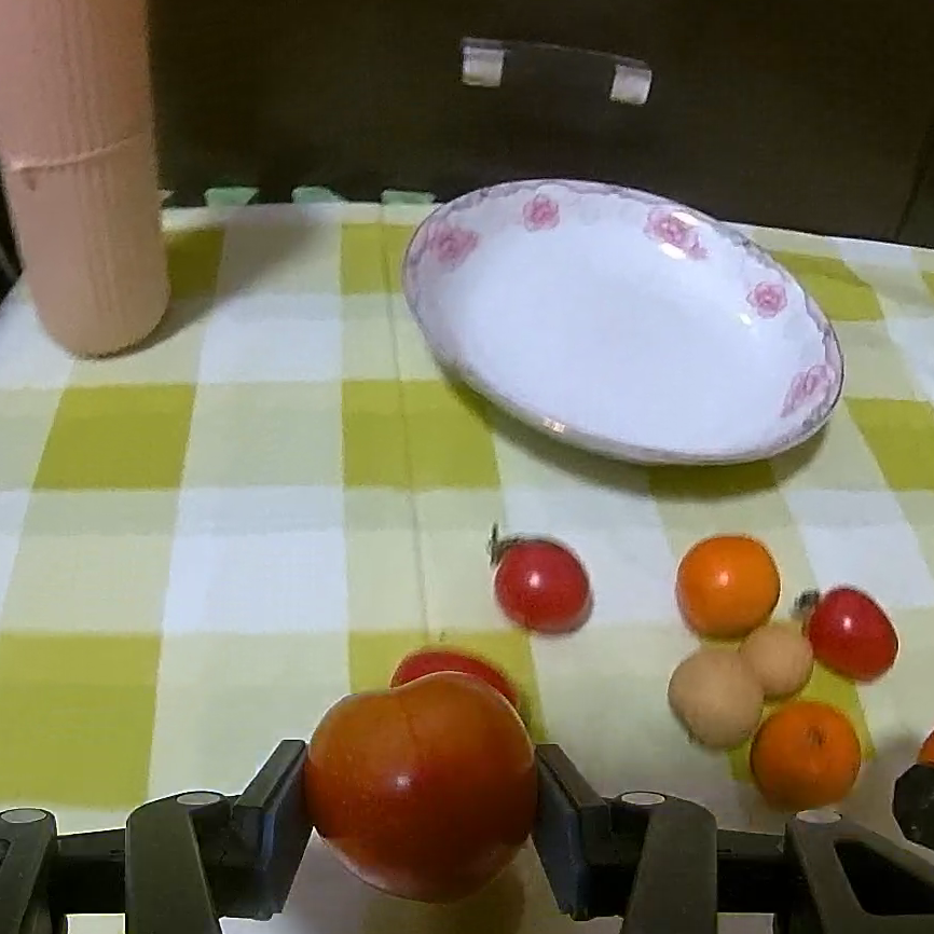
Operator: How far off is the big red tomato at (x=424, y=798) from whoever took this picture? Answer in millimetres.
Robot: 124 millimetres
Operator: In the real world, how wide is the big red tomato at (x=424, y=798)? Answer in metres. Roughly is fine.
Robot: 0.04 metres
